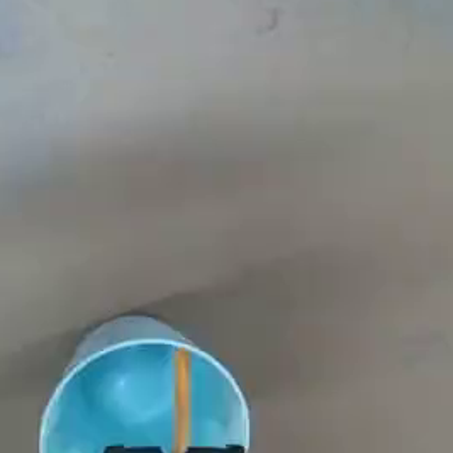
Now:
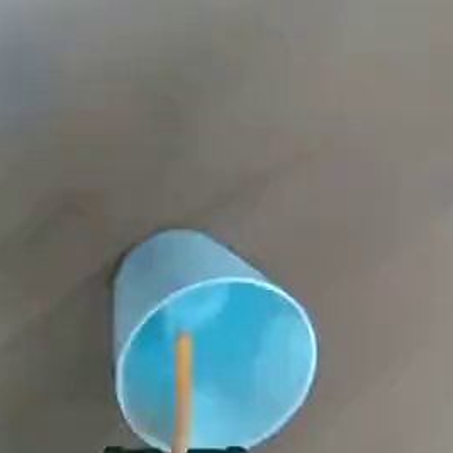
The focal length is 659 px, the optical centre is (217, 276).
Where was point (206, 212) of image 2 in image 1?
[175, 308]
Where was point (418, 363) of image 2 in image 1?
out of view
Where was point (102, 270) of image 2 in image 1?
[62, 337]
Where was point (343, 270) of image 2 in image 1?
[299, 399]
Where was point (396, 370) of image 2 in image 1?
out of view
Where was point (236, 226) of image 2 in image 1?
[202, 328]
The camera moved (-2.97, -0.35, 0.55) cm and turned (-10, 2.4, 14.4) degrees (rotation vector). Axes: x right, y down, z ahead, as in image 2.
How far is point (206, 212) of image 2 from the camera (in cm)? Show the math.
Same point in image 1: (175, 308)
Lens distortion: small
Without the rotation = (175, 308) rotated by (10, -2.4, -14.4) degrees = (142, 207)
Shift in x = 142 - 206 = -64 px
Pixels from centre = 142 - 217 = -75 px
Depth = (focal length * move right - pixels from centre * move ahead) / shift = (659 * (-2.97) - (-75) * 0.55) / (-64) = (-1957.23 - (-41.25)) / (-64) = -1915.98 / (-64) = 29.9 cm
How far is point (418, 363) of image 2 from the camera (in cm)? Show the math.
Same point in image 1: out of view, so can't triangulate
Depth by eye ~ 37.2 cm
